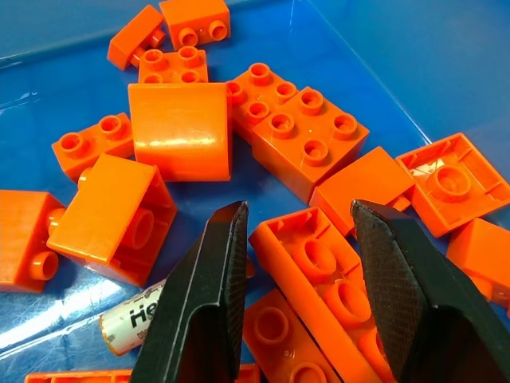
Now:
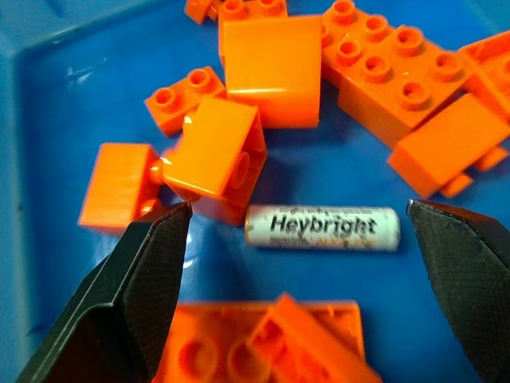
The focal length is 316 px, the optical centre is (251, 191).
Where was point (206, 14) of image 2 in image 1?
[129, 61]
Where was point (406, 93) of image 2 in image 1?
[307, 150]
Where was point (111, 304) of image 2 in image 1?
on the gripper
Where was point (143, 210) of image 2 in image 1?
[34, 265]
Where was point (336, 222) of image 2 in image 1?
hidden
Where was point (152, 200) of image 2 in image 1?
[45, 254]
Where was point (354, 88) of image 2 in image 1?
[263, 142]
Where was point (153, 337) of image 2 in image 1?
on the gripper
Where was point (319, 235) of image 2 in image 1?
hidden
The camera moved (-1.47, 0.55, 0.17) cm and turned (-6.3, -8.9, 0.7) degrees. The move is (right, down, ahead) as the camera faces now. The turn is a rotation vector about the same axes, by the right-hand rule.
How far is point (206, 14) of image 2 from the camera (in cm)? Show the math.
Match in image 1: (129, 61)
Lens distortion: small
Corrected for the turn = (129, 61) rotated by (6.3, 8.9, -0.7) degrees = (176, 27)
Shift in x = 176 − 206 = -30 px
Pixels from centre = 176 − 251 = -75 px
Depth = (focal length × move right − pixels from centre × move ahead) ÷ shift = (316 × (-1.47) − (-75) × 0.17) ÷ (-30) = (-464.52 − (-12.75)) ÷ (-30) = -451.77 ÷ (-30) = 15.1 cm
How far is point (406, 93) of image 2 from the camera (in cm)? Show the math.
Match in image 1: (307, 150)
Lens distortion: small
Corrected for the turn = (307, 150) rotated by (6.3, 8.9, -0.7) degrees = (361, 110)
Shift in x = 361 − 406 = -45 px
Pixels from centre = 361 − 251 = 110 px
Depth = (focal length × move right − pixels from centre × move ahead) ÷ shift = (316 × (-1.47) − 110 × 0.17) ÷ (-45) = (-464.52 − 18.7) ÷ (-45) = -483.22 ÷ (-45) = 10.7 cm
